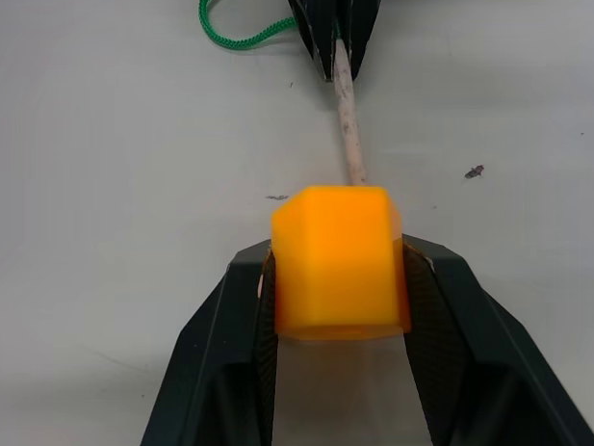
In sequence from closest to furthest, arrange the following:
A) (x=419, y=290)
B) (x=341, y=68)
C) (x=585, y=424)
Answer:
(x=585, y=424) → (x=419, y=290) → (x=341, y=68)

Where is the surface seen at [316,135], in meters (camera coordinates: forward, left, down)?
(0.113, -0.006, -0.026)

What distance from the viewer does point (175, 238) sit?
99 millimetres

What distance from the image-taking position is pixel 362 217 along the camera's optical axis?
0.079 meters

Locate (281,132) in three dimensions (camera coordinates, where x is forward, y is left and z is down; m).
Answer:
(0.113, 0.005, -0.027)

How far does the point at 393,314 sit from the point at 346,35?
0.074m

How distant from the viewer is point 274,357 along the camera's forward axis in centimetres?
7.7

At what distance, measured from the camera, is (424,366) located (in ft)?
0.244

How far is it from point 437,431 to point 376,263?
0.033m

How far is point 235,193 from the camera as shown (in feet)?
0.346

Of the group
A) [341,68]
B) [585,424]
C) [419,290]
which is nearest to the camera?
[585,424]

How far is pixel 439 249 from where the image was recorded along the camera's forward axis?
80mm

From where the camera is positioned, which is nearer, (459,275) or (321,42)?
(459,275)

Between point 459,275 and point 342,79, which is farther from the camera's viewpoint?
point 342,79

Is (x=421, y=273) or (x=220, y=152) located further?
(x=220, y=152)

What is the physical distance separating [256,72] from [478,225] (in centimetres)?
8.2

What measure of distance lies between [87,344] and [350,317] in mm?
65

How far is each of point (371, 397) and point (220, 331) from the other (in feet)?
0.141

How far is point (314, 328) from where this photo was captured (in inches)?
2.87

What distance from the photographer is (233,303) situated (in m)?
0.066

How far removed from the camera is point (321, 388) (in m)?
0.086

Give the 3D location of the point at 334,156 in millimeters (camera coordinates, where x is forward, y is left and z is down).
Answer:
(110, -11, -19)

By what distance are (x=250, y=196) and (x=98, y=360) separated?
0.055 m
